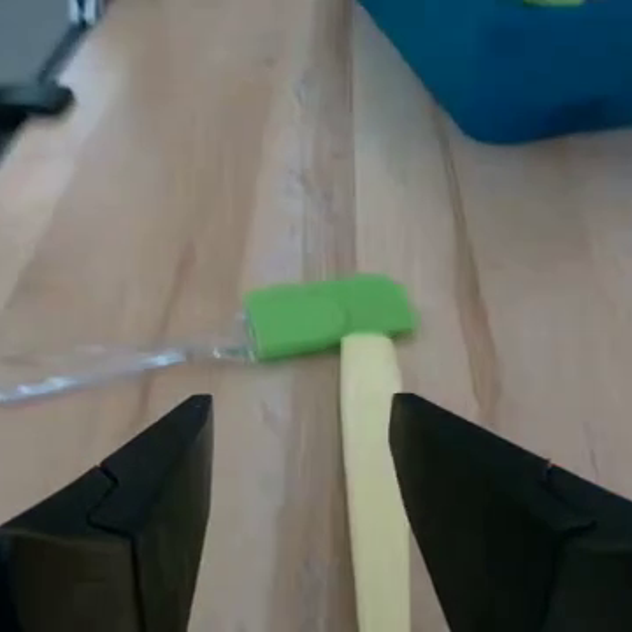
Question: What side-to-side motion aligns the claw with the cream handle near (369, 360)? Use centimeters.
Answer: Right: 3.2 cm

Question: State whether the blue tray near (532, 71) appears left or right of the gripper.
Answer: Right

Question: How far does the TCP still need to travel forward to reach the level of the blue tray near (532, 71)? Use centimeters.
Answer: 17.1 cm

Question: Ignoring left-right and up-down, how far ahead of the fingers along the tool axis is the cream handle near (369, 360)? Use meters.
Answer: 0.080 m

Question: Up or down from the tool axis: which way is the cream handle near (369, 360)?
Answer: Down

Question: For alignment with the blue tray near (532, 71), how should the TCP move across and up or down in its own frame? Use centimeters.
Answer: Right: 11.5 cm, up: 7.0 cm

